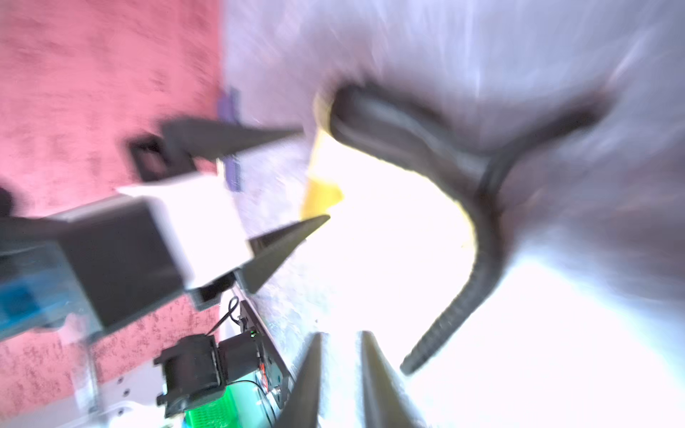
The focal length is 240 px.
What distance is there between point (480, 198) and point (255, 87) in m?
0.392

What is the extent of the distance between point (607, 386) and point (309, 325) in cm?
27.0

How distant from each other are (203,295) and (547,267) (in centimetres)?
19.4

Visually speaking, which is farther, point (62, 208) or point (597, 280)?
point (62, 208)

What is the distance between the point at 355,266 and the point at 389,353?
0.076m

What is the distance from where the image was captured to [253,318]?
18.51 inches

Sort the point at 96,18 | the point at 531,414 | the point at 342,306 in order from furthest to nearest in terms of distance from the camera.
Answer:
the point at 96,18, the point at 342,306, the point at 531,414

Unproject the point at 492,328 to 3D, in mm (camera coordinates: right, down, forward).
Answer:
(92, 65, 143)

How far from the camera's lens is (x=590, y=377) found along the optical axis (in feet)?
0.367

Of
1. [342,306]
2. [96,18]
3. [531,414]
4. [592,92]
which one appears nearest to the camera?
[592,92]

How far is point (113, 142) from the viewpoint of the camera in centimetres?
48.9

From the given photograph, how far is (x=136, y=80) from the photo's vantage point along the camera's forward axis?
490 mm

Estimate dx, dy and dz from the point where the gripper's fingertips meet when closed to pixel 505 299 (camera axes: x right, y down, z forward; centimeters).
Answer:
(9.5, -0.4, 4.2)

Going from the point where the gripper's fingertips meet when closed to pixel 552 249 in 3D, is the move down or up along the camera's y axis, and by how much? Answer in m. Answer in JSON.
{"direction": "up", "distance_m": 0.033}

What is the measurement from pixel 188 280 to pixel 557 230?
7.10 inches

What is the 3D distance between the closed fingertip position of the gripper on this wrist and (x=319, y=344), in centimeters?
1.2

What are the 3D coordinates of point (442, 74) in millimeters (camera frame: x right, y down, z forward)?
(68, -83, 156)

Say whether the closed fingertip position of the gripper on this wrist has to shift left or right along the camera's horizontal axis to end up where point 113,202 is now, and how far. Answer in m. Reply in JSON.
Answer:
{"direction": "left", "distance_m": 0.097}

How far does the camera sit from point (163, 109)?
52.7 centimetres

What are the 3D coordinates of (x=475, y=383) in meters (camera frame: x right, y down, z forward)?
(0.088, 0.102, 0.153)

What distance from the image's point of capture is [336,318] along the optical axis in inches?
10.54

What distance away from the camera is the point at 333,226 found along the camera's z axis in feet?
0.850

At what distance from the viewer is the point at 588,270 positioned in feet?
0.361

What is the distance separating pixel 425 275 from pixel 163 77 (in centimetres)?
63.8

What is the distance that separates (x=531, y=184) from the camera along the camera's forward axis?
0.124m

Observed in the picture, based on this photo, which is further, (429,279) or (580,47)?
(429,279)

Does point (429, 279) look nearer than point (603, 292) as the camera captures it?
No
